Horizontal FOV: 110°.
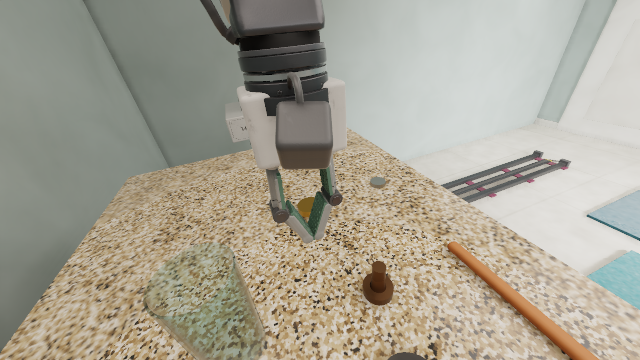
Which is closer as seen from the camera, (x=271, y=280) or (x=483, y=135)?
(x=271, y=280)

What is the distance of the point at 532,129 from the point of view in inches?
112.02

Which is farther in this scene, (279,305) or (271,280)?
(271,280)

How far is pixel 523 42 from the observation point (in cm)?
228.5

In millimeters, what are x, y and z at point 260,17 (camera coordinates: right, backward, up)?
(-34, -130, 94)

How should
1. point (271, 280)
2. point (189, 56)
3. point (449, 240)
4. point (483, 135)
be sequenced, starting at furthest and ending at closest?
point (483, 135) > point (189, 56) > point (449, 240) > point (271, 280)

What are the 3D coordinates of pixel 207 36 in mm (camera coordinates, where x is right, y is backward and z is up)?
(-694, -1389, 885)

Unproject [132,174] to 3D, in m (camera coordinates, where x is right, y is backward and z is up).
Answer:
(-0.960, -1.154, 0.028)

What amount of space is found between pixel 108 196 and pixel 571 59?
4252 mm

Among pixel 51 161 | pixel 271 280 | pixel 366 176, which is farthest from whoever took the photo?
pixel 51 161

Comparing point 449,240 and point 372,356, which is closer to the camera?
point 372,356

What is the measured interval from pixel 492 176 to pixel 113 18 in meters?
2.963

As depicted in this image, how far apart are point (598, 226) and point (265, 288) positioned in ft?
7.391

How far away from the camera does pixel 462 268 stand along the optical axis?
33.4 centimetres

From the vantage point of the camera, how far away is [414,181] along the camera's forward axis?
0.535 meters

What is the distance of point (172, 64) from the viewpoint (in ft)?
4.572

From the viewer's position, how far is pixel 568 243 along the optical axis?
55.38 inches

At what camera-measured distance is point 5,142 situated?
59.5cm

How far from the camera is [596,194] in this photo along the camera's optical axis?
5.741 ft

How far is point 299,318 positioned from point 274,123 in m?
0.261

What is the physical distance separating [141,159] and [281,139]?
5.149 feet

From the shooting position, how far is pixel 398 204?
0.471 m

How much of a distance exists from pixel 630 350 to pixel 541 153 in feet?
9.045
